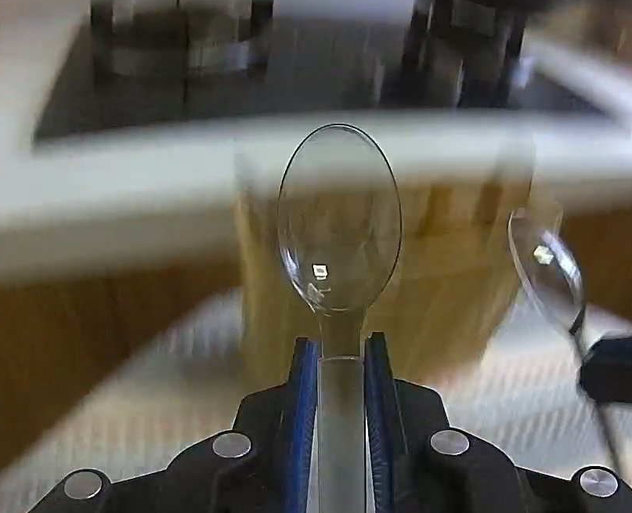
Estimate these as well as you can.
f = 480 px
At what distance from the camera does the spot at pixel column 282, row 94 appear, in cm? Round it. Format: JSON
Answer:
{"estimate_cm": 44}
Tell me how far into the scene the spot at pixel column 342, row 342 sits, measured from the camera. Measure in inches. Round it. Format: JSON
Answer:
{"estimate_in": 5}
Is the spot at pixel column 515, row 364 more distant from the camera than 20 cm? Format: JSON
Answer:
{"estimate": true}
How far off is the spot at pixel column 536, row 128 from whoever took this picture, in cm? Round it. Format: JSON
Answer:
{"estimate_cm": 47}
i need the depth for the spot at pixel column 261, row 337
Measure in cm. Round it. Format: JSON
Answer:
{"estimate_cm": 25}
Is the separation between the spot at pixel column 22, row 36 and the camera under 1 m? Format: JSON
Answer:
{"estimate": true}
